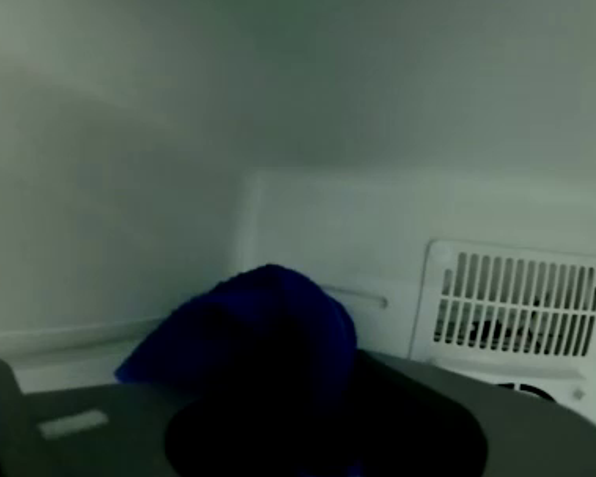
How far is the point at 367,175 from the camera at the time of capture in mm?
122

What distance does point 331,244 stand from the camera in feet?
0.431

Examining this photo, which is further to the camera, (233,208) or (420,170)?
(233,208)

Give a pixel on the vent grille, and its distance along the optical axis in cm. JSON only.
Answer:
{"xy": [516, 301], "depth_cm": 8.5}

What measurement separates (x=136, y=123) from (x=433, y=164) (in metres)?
0.138

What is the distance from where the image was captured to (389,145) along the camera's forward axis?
3.68 inches

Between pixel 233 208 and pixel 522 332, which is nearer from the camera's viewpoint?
pixel 522 332

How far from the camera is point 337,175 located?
0.131 meters

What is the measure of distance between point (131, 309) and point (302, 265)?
0.305 feet

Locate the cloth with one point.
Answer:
(252, 326)

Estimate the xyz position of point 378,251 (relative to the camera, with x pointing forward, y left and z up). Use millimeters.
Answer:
(119, -42, -7)

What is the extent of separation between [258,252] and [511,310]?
0.480 feet

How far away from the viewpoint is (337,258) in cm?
12.9

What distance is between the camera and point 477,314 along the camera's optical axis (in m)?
0.094

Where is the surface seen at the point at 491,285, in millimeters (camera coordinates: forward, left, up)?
(92, -93, -24)

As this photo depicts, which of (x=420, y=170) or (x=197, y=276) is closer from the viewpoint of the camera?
(x=420, y=170)

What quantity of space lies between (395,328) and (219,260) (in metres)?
0.112

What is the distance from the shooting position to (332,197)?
0.435ft

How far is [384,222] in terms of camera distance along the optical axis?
4.66 inches
